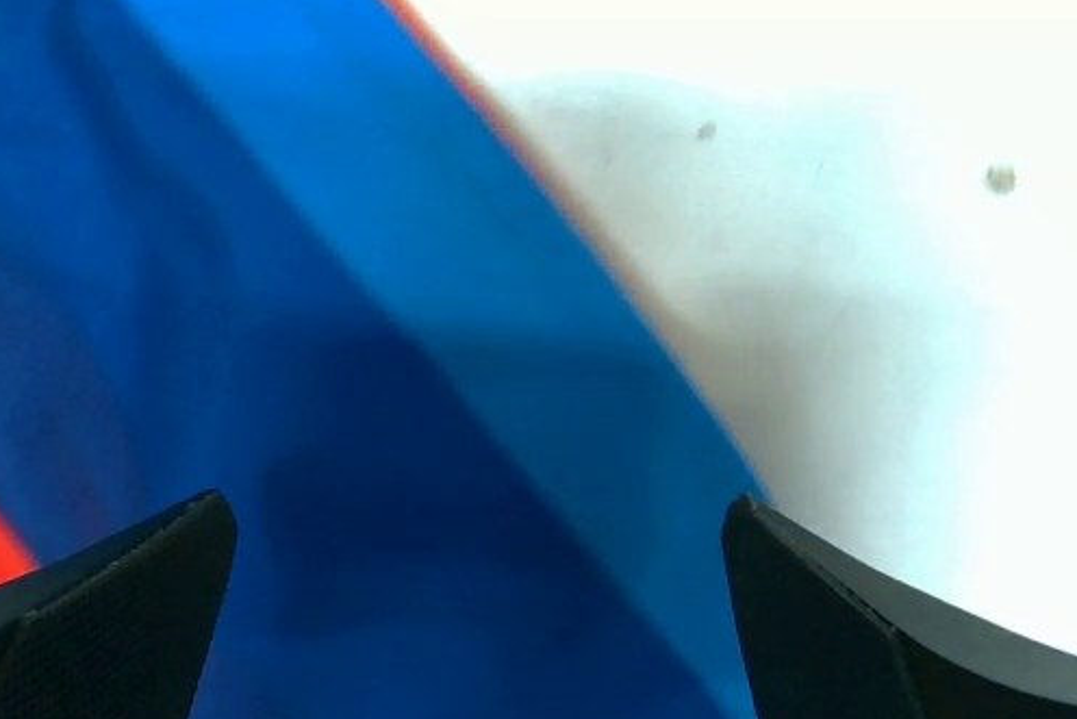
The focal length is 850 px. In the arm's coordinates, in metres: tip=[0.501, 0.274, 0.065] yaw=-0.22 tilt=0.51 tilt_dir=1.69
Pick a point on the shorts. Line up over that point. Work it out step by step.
Shorts: pixel (402, 528)
Going straight down, the gripper lands at: (511, 424)
Gap right in the image: about -0.024 m
Gap up in the image: about -0.026 m
Image right, in the arm's axes = (cos(yaw), sin(yaw)) = (cos(-0.22), sin(-0.22)) = (0.976, -0.218)
Image up, in the arm's axes = (-sin(yaw), cos(yaw)) = (0.218, 0.976)
Move = gap right * image right + gap up * image up = -0.024 * (0.976, -0.218) + (-0.026) * (0.218, 0.976) = (-0.029, -0.020) m
Target = tip + move = (0.501, 0.274) + (-0.029, -0.020) = (0.472, 0.254) m
Distance to move = sqrt((-0.029)^2 + (-0.020)^2) = 0.035 m
Already lined up (within 0.02 m)? 0.035 >= 0.02, so no
